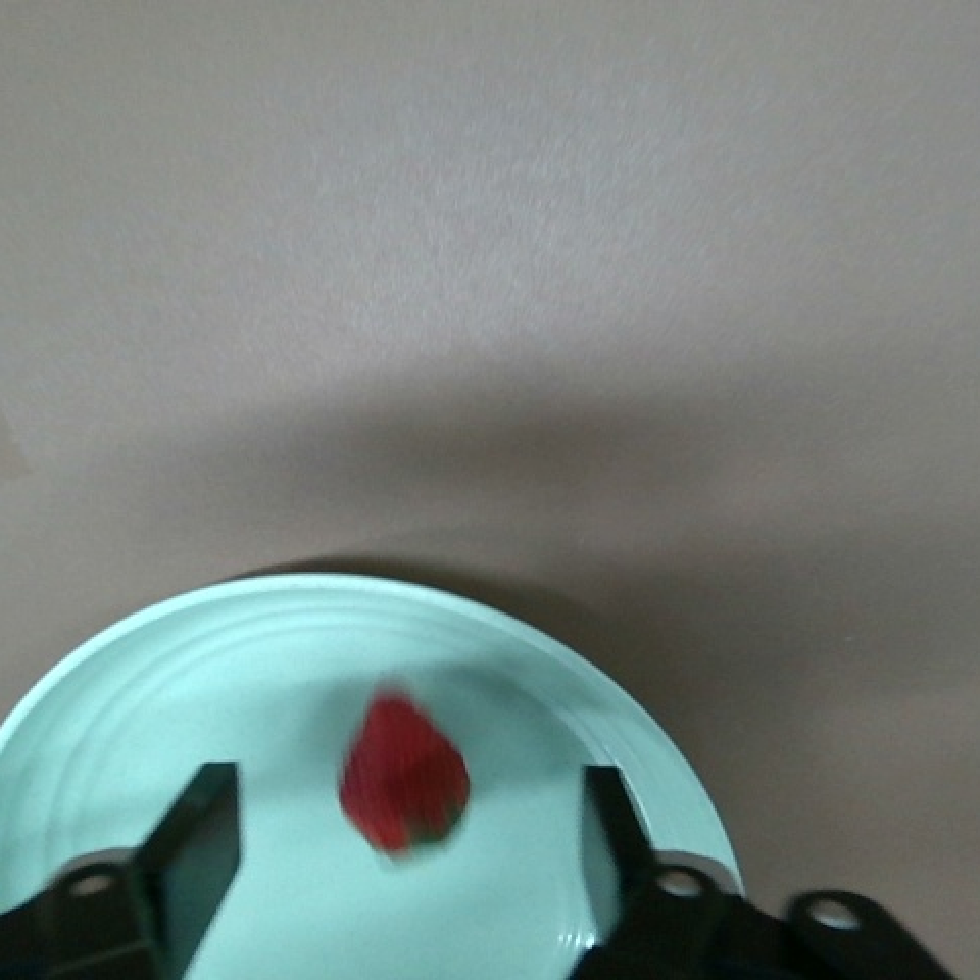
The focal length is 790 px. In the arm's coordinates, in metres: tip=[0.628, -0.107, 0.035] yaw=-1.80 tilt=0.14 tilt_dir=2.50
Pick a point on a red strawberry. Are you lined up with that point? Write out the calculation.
Red strawberry: pixel (405, 787)
Going straight down, the gripper lands at: (421, 742)
Offset right in the picture ≈ -0.003 m
Offset up in the picture ≈ -0.007 m
Picture right, in the arm's axes = (cos(yaw), sin(yaw)) = (cos(-1.80), sin(-1.80)) = (-0.227, -0.974)
Picture up, in the arm's axes = (-sin(yaw), cos(yaw)) = (0.974, -0.227)
Move = offset right × picture right + offset up × picture up = -0.003 × (-0.227, -0.974) + (-0.007) × (0.974, -0.227) = (-0.006, 0.005) m
Goal = tip + move = (0.628, -0.107) + (-0.006, 0.005) = (0.622, -0.102) m
Distance to move = √((-0.006)² + 0.005²) = 0.008 m
Lined up (within 0.02 m)? 0.008 < 0.02, so yes
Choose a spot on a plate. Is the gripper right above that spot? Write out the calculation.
Plate: pixel (252, 672)
Going straight down, the gripper lands at: (421, 742)
Offset right in the picture ≈ -0.044 m
Offset up in the picture ≈ 0.012 m
Picture right, in the arm's axes = (cos(yaw), sin(yaw)) = (cos(-1.80), sin(-1.80)) = (-0.227, -0.974)
Picture up, in the arm's axes = (-sin(yaw), cos(yaw)) = (0.974, -0.227)
Move = offset right × picture right + offset up × picture up = -0.044 × (-0.227, -0.974) + 0.012 × (0.974, -0.227) = (0.022, 0.040) m
Goal = tip + move = (0.628, -0.107) + (0.022, 0.040) = (0.650, -0.067) m
Distance to move = √(0.022² + 0.040²) = 0.046 m
Lined up (within 0.02 m)? 0.046 ≥ 0.02, so no
